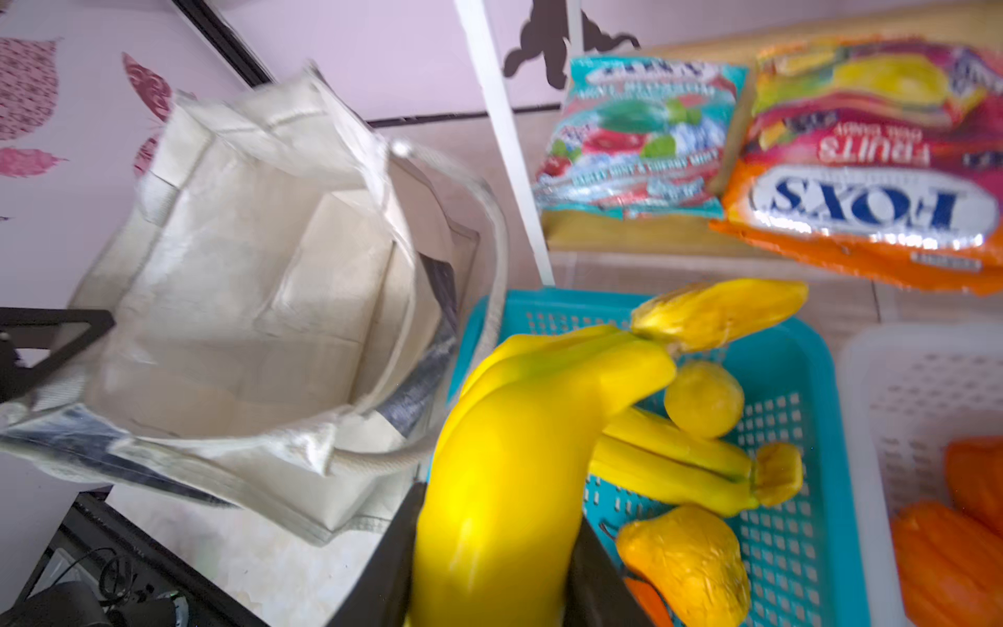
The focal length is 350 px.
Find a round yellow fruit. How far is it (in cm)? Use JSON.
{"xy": [704, 398], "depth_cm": 27.1}
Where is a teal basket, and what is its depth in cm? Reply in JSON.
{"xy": [821, 481], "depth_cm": 20.6}
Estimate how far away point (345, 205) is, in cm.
44.4
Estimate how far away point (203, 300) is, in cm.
35.7
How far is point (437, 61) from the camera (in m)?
0.59
